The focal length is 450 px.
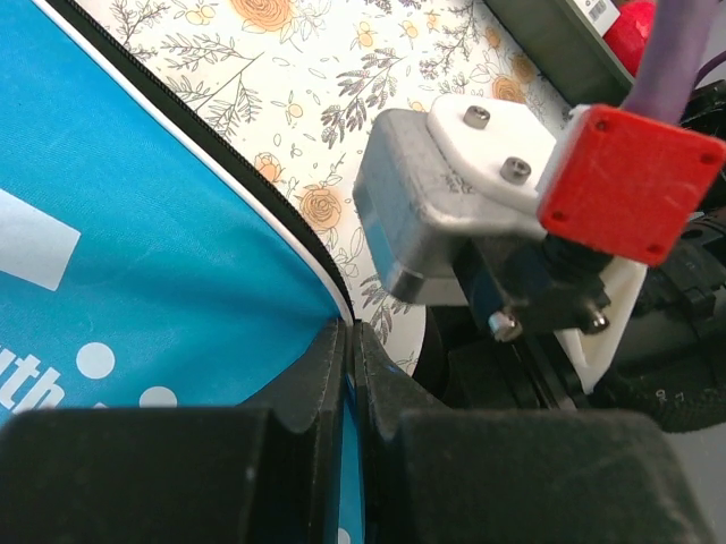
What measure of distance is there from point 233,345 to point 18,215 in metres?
0.08

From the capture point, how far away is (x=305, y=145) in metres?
0.28

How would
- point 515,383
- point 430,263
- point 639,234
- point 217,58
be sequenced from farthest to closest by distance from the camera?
point 217,58, point 515,383, point 430,263, point 639,234

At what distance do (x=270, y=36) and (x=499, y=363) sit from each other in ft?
0.83

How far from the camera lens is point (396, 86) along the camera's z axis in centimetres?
32.2

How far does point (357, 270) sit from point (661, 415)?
0.17 m

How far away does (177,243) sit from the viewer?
139mm

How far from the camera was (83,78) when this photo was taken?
5.28 inches

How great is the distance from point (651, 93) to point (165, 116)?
125 millimetres

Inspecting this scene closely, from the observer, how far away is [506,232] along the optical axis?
8.3cm

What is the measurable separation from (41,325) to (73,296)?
0.044 feet

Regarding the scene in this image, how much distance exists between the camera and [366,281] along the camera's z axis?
0.28 m

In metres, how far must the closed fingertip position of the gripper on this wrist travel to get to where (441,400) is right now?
0.04

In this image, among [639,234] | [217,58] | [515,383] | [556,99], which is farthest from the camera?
[556,99]

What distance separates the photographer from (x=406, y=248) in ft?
0.29

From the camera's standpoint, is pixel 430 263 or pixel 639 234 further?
pixel 430 263

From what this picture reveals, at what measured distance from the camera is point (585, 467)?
0.03 meters

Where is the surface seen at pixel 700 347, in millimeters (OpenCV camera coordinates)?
(100, 21, 127)

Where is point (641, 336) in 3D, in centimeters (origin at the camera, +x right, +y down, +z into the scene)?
(8.6, 1.8, 13.2)

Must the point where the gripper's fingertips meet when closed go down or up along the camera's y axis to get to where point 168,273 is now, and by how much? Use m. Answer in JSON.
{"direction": "up", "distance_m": 0.019}

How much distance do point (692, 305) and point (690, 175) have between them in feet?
0.28

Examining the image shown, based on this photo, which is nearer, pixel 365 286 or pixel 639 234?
pixel 639 234

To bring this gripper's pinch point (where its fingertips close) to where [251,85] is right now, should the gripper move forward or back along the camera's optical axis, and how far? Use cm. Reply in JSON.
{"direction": "forward", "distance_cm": 11.7}

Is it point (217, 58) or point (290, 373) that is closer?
point (290, 373)

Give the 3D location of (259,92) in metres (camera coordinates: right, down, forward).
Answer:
(-0.058, -0.111, 0.269)

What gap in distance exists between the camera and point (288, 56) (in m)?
0.28

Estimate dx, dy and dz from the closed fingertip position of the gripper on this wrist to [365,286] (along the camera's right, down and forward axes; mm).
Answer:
(9, -12, 127)
